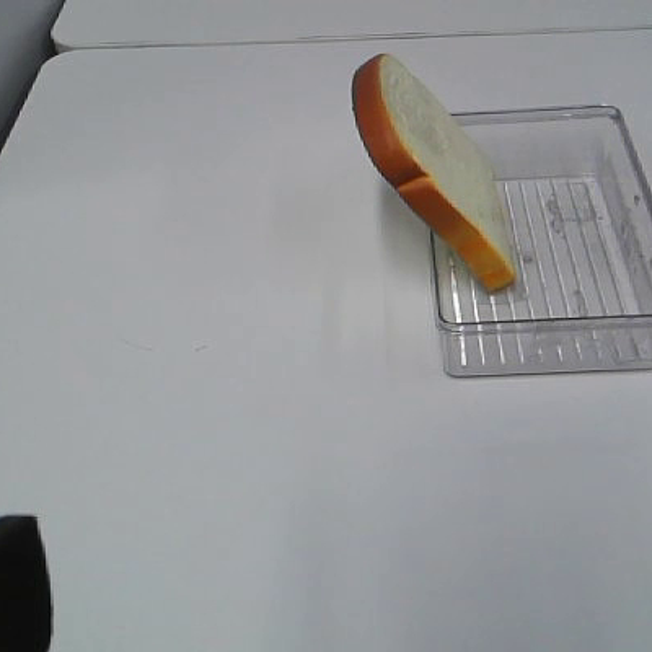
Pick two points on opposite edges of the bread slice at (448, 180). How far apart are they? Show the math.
Physical span: about 14.0 cm
Endpoints: (355, 75), (512, 253)
Span in pixels = sqrt((512 - 355)^2 + (253 - 75)^2) = 237 px
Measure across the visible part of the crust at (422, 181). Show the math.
Physical span: about 14.5 cm
Endpoints: (356, 73), (488, 288)
Span in pixels = sqrt((488 - 356)^2 + (288 - 73)^2) = 252 px
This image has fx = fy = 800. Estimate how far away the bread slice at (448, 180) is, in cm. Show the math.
Distance = focal length * physical span / span in pixels = 800 * 14.0 / 237 = 47.3 cm
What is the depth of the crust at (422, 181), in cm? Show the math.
Distance = focal length * physical span / span in pixels = 800 * 14.5 / 252 = 46.0 cm
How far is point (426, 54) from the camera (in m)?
0.680
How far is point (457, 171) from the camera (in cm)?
47.1
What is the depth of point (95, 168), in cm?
59.2
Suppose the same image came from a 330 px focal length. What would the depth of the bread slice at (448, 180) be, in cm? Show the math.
Distance = focal length * physical span / span in pixels = 330 * 14.0 / 237 = 19.5 cm
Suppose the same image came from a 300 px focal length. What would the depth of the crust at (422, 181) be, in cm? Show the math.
Distance = focal length * physical span / span in pixels = 300 * 14.5 / 252 = 17.3 cm
